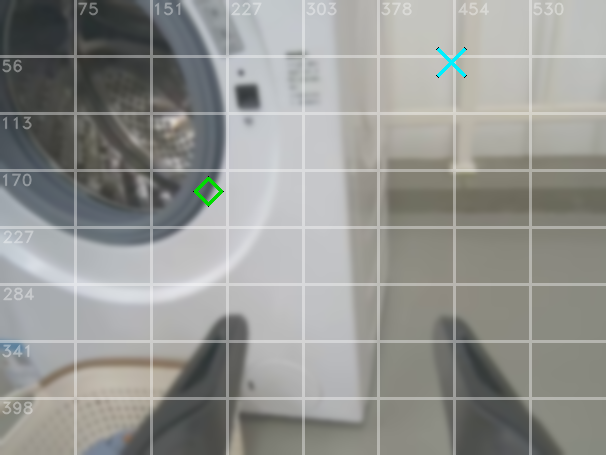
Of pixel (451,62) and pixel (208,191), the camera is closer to pixel (208,191).
